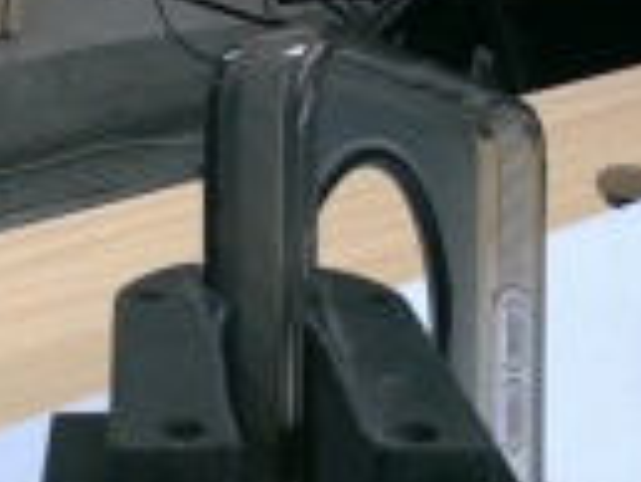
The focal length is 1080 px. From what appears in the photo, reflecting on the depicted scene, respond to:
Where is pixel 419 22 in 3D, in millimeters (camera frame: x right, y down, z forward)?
(130, -300, 1535)

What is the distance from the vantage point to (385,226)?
0.437 metres

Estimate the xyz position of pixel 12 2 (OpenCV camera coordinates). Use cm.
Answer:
(-48.7, -37.6, 166.5)

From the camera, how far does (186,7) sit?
188.7cm

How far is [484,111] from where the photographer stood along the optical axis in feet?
0.461

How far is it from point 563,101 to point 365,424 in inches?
19.23

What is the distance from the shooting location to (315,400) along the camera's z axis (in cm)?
9.4

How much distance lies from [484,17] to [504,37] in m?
0.038

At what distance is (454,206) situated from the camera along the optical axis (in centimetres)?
14.2

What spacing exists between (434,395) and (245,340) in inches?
0.90

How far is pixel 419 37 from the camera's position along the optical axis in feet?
5.075

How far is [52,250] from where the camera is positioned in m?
0.385

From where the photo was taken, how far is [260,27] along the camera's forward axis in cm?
189.1

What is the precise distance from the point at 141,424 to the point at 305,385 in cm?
2.3

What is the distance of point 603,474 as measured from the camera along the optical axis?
0.330 m

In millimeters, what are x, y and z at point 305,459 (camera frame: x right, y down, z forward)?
(-2, 20, 97)
